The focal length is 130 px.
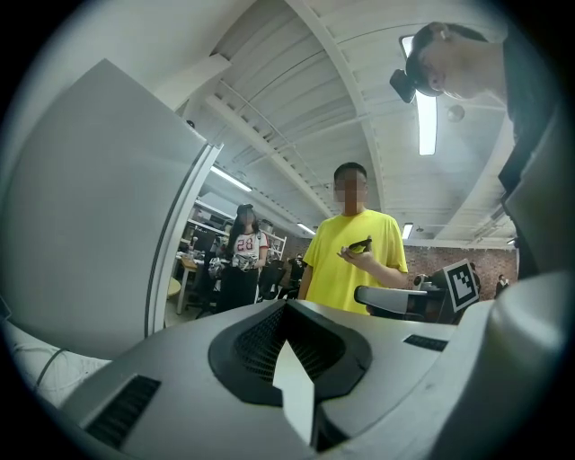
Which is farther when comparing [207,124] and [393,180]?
[393,180]

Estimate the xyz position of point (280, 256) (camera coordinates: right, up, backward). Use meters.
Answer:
(-0.202, -0.912, -4.508)

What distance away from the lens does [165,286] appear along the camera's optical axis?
0.31 meters

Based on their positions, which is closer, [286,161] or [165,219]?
[165,219]

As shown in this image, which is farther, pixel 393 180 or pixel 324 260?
pixel 393 180

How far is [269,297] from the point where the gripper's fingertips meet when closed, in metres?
2.87

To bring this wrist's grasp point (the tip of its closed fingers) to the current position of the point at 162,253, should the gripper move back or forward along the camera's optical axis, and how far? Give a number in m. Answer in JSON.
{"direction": "forward", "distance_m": 0.202}

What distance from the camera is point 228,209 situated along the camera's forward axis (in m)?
4.15

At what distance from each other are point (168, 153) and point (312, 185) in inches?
115.33

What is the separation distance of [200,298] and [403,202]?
4582 millimetres

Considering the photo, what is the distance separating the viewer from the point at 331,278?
24.56 inches

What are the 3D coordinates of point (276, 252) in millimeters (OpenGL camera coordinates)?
(-345, -745, -4423)

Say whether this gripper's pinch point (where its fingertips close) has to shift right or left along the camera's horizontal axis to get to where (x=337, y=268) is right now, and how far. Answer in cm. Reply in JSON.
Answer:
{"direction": "right", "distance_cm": 23.7}

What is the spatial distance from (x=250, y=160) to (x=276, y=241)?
289.5 cm

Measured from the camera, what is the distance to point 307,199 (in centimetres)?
360.5

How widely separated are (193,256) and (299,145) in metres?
2.52

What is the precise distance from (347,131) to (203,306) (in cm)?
339.1

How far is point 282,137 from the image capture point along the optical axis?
1886mm

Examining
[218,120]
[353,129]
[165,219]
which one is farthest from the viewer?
[218,120]

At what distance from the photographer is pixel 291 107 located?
4.472 feet

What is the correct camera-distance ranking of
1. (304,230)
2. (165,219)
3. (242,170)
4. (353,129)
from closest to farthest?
(165,219) → (353,129) → (242,170) → (304,230)

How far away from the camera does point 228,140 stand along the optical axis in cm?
212.3

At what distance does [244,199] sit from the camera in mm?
4062

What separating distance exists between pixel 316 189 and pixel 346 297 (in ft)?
9.29

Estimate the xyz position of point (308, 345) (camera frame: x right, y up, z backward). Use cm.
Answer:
(1.4, -7.2, -6.9)

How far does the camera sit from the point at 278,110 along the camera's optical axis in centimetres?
142.9

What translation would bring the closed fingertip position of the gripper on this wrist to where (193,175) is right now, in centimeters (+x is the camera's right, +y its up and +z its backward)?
(-31.2, 23.0, -26.7)
